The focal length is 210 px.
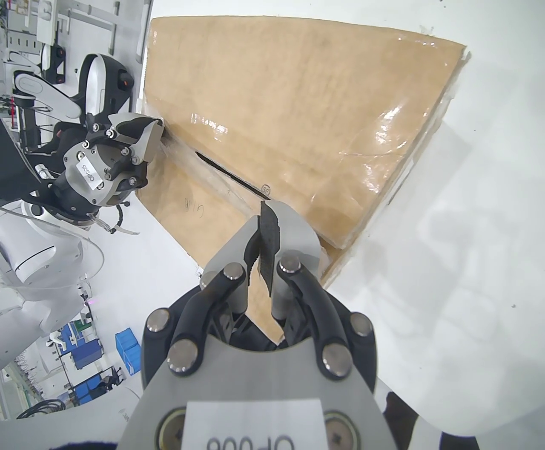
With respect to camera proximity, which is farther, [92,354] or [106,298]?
[92,354]

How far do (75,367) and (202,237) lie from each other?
6.474 meters

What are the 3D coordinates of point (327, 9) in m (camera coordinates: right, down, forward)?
(0.081, -0.271, 0.243)

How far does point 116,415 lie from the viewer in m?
0.353

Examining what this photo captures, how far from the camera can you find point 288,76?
12.6cm

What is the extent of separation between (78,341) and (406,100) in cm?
610.8

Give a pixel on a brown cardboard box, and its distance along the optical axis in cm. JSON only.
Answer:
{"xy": [298, 85], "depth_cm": 12.4}

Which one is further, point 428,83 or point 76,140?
point 76,140

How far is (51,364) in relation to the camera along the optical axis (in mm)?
3898

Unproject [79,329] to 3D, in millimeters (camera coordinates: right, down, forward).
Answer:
(-3819, 2268, 4016)

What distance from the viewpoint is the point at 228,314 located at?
0.082 meters

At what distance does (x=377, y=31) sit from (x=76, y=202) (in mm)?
319

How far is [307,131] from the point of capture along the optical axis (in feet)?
0.414

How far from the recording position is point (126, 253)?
2.590m

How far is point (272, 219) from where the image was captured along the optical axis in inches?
4.32

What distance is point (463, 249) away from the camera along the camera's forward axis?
0.208 meters

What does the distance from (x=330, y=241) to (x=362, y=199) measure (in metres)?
0.033

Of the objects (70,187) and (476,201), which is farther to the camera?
(70,187)
